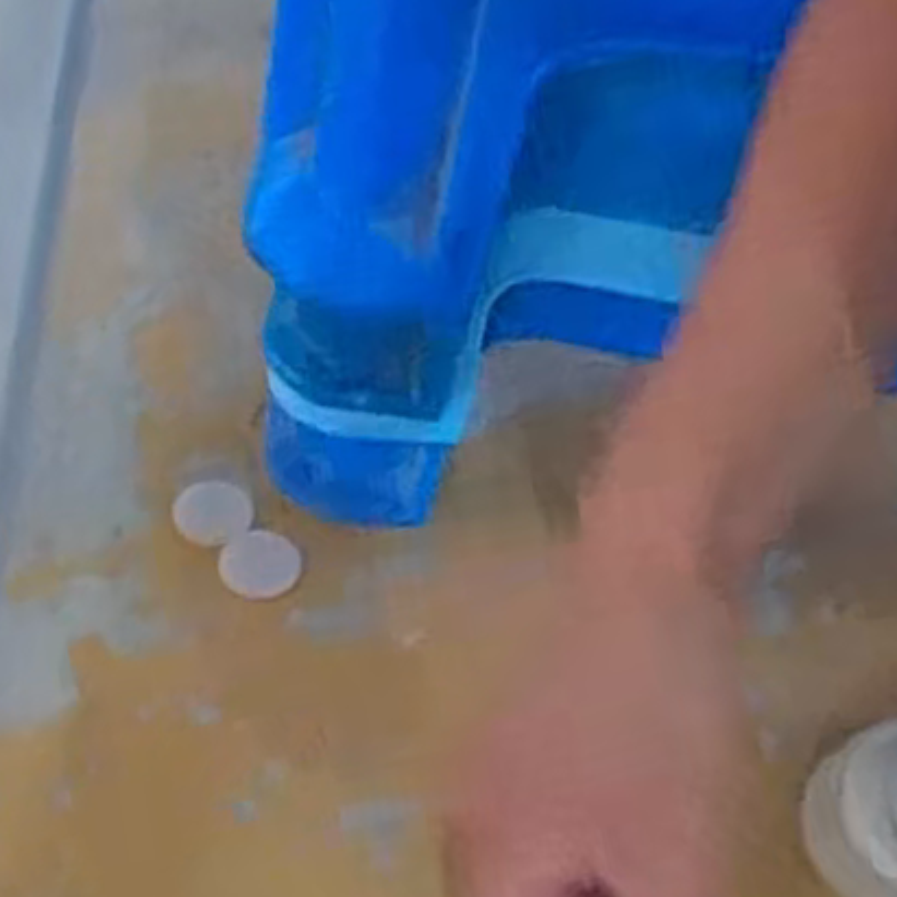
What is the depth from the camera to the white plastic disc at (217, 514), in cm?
63.0
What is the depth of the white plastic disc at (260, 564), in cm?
61.7
